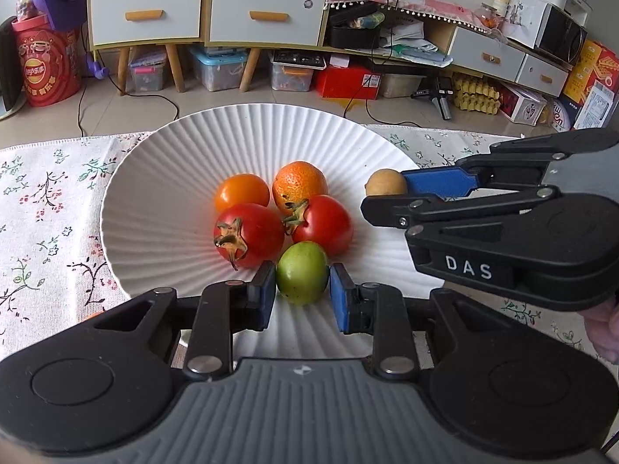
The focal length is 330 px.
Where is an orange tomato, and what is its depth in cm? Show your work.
Pixel: (244, 188)
Edge pixels: (214, 195), (267, 188)
Size in pixels = sqrt((267 - 214)**2 + (195 - 188)**2) = 53 px
Real size ~ 3.3 cm
Distance = focal length * real size / size in pixels = 330 * 3.3 / 53 = 20.5 cm
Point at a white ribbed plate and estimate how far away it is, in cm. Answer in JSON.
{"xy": [157, 216], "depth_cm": 17.7}
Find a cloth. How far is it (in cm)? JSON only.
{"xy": [35, 273], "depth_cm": 15.5}
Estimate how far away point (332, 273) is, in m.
0.140
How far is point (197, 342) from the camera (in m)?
0.068
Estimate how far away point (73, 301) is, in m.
0.150
